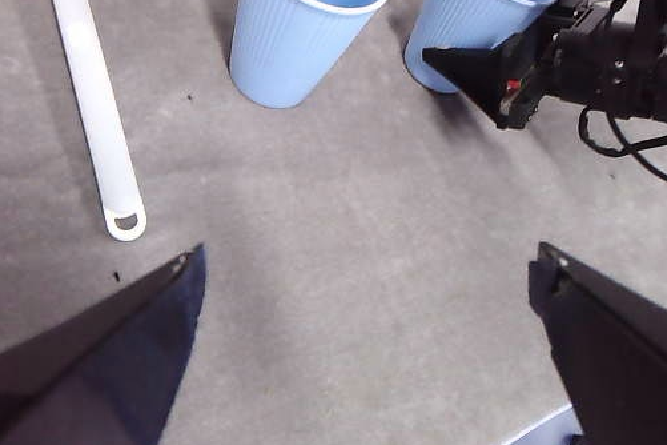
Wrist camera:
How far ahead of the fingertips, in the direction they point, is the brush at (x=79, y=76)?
approx. 21.0 centimeters
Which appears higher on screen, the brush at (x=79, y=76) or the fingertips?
the brush at (x=79, y=76)
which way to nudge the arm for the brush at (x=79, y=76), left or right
left
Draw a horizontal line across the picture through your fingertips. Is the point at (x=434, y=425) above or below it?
below
